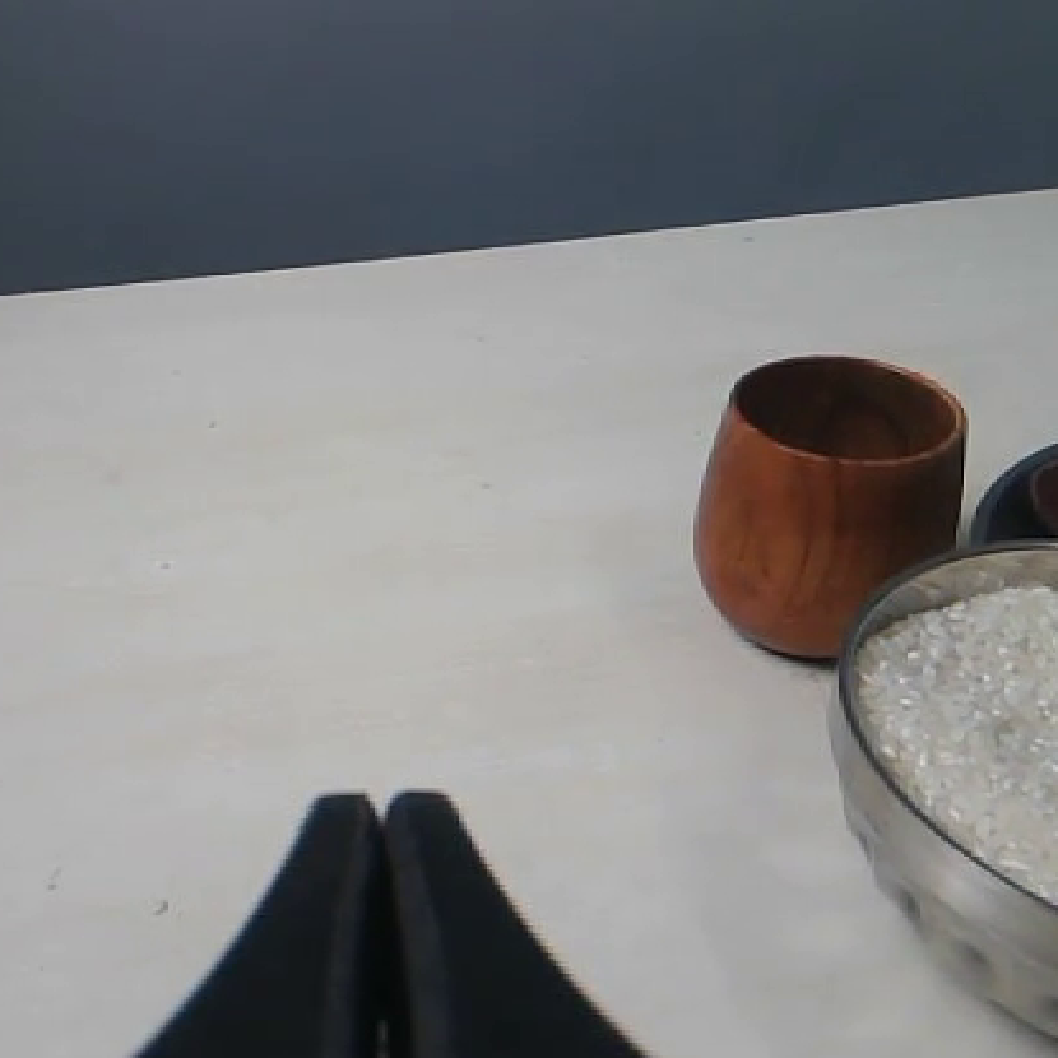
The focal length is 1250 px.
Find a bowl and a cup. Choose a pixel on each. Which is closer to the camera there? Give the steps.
Bowl: at (982, 903), depth: about 25.0 cm
Cup: at (827, 500), depth: about 35.3 cm
Depths: 25.0 < 35.3
Closer to the camera: bowl
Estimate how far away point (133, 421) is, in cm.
54.3
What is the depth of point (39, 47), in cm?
86.0
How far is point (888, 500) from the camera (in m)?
0.35
